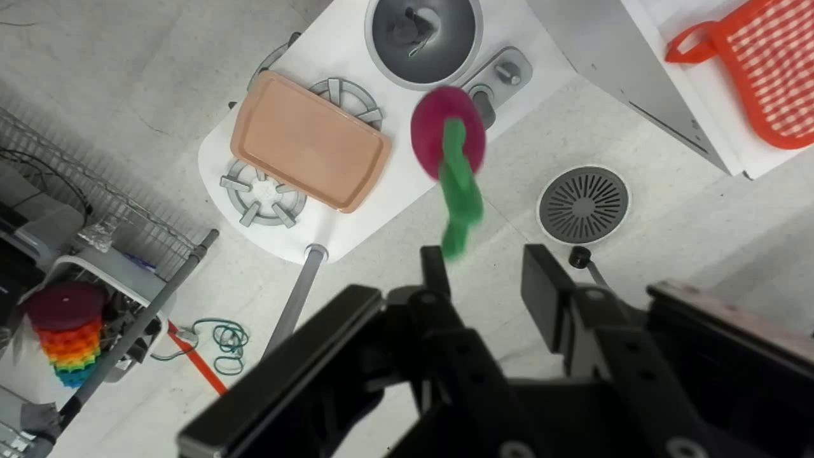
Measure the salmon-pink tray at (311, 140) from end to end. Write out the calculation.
Physical size ≈ 22.7 cm
Edges: (240, 106), (376, 182)
Size in pixels = √((376 − 240)² + (182 − 106)²) = 156 px
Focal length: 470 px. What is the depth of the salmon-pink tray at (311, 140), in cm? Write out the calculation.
Depth = focal length × physical size ÷ size in pixels = 470 × 22.7 ÷ 156 = 68.4 cm
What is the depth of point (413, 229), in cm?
128.4
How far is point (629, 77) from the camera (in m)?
0.392
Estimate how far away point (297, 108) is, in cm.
67.7
